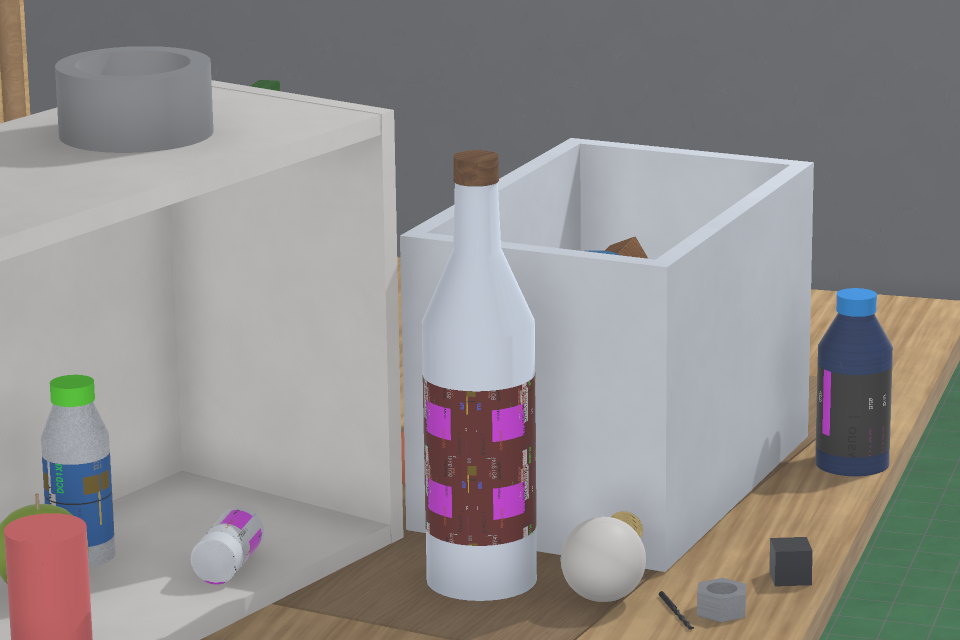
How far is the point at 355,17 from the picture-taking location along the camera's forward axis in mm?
4848

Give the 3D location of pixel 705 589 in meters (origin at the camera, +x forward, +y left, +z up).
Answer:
(2.011, -0.151, -0.180)

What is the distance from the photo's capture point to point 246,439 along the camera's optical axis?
7.207 feet

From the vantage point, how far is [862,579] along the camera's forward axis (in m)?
3.720

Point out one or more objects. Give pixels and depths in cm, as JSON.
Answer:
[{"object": "bulb", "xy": [604, 557], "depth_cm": 200.0}]

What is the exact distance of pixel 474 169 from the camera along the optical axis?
196.9 cm

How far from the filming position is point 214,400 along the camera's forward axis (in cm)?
220.6

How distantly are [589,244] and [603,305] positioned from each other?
1.046 feet

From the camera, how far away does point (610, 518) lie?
2024 millimetres

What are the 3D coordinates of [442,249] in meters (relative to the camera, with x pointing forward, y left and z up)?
(2.084, 0.026, 0.049)

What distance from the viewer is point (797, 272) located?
2.268m

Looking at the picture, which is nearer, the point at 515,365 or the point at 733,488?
the point at 515,365

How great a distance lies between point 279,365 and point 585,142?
1.103ft

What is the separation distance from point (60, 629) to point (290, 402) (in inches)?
12.95

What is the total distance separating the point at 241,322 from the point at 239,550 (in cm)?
20.7

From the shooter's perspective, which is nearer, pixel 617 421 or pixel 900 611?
pixel 617 421

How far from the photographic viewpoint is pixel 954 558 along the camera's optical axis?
3781 mm
